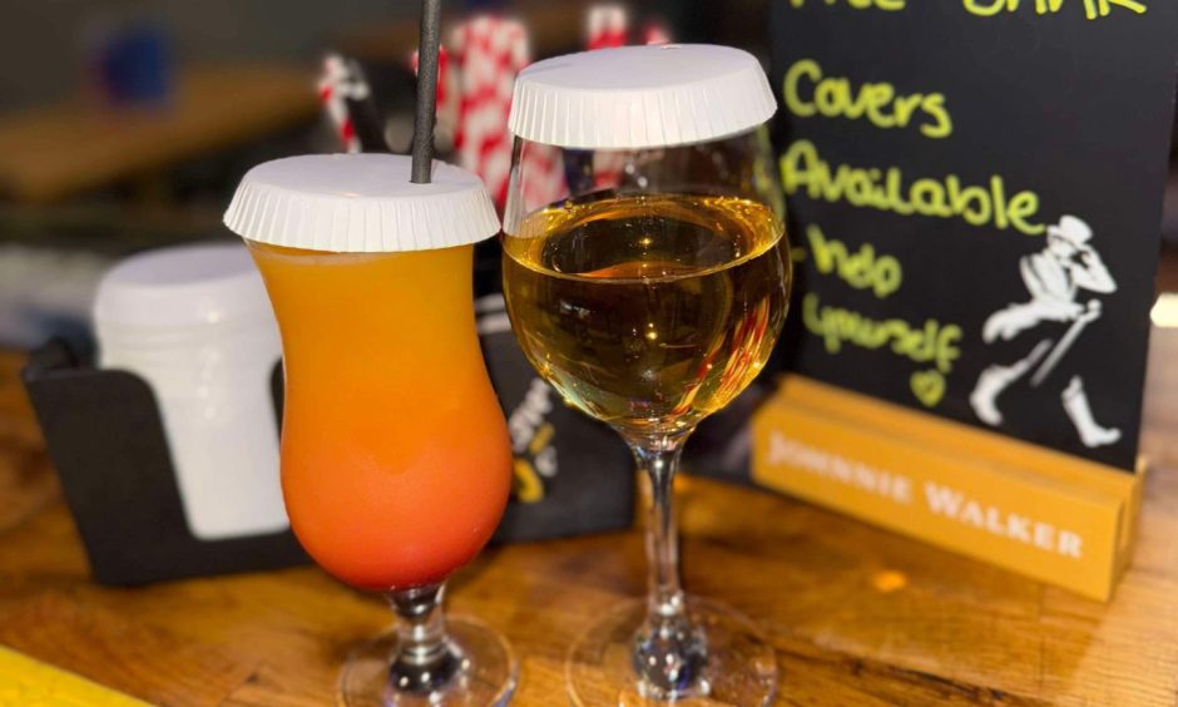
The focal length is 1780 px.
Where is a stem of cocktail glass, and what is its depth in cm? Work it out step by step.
Position in the image: (666, 598)
Endpoints: (658, 438), (673, 698)
Span in the image = sqrt((673 - 658)**2 + (698 - 438)**2) = 260 px
Real span ~ 8.8 cm
Depth = focal length * real span / span in the image = 1780 * 8.8 / 260 = 60.2 cm
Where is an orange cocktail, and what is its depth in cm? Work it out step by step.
Position in the image: (385, 411)
Endpoints: (357, 253), (417, 584)
Span in the image = sqrt((417 - 357)**2 + (584 - 253)**2) = 336 px
Real span ~ 10.5 cm
Depth = focal length * real span / span in the image = 1780 * 10.5 / 336 = 55.6 cm
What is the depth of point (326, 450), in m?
0.56
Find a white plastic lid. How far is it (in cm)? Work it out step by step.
Position in the image: (360, 204)
Endpoints: (232, 202), (493, 209)
Span in the image = sqrt((493 - 232)**2 + (209 - 202)**2) = 261 px
Real span ~ 7.7 cm
Depth = focal length * real span / span in the image = 1780 * 7.7 / 261 = 52.5 cm
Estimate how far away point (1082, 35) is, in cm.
57.0
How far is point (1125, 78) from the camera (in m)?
0.57
